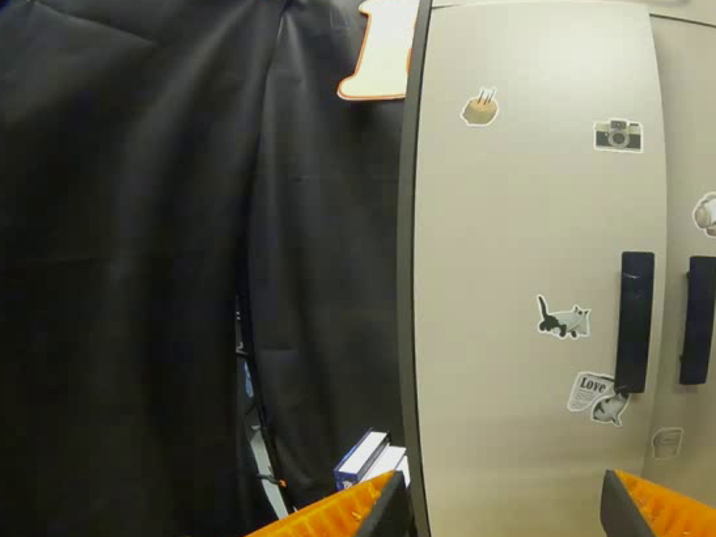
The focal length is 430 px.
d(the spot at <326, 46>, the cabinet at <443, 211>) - 27.4 inches
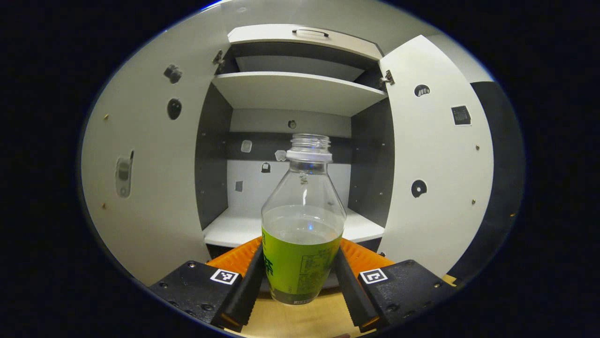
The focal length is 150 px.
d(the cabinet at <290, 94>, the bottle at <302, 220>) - 17.0 inches
